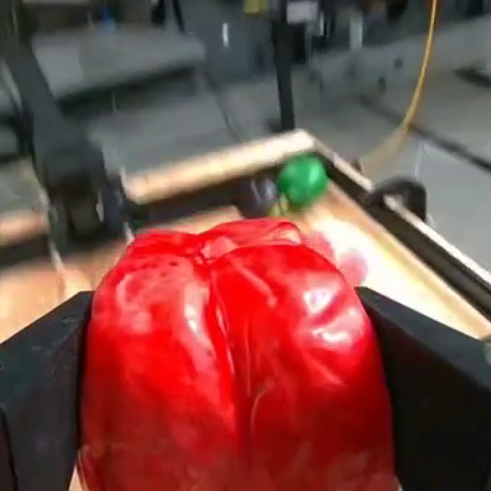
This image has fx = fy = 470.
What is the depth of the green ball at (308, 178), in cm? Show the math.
Physical span ≈ 6.8 cm
Edge pixels: (280, 192), (325, 170)
Span in the image = √((325 − 280)² + (192 − 170)²) = 50 px
Distance from the camera = focal length × physical span / span in the image = 470 × 6.8 / 50 = 63.9 cm
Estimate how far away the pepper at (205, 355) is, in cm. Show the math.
Physical span ≈ 5.2 cm
Edge pixels: (86, 355), (379, 355)
Span in the image = 379 − 86 = 293 px
Distance from the camera = focal length × physical span / span in the image = 470 × 5.2 / 293 = 8.3 cm
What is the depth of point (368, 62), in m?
3.60
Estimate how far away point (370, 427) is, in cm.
8.0
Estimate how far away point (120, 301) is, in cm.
8.6
